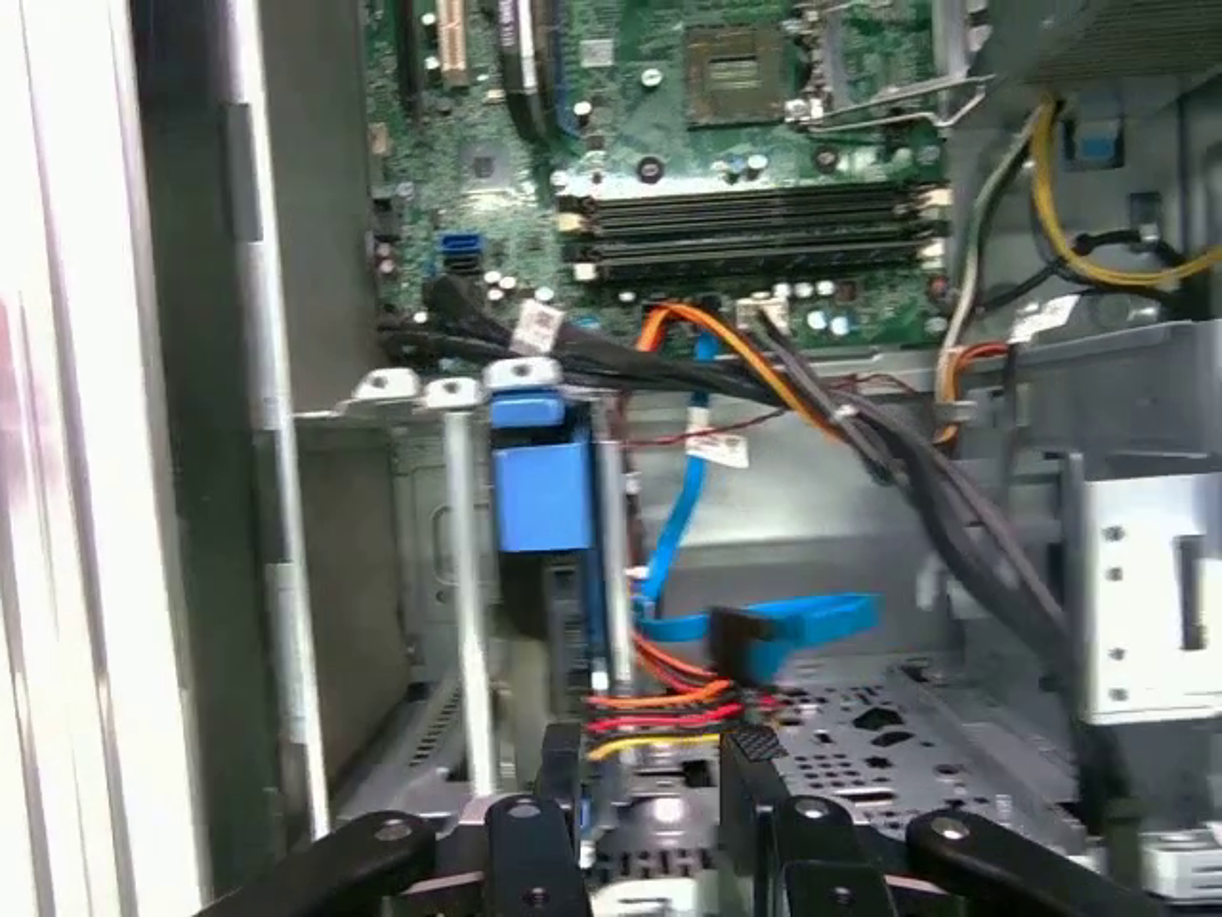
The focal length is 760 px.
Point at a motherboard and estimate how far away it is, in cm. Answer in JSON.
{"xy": [600, 161], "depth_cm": 32.4}
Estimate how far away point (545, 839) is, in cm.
10.4
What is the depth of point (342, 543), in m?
0.268
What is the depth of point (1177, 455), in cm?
19.7
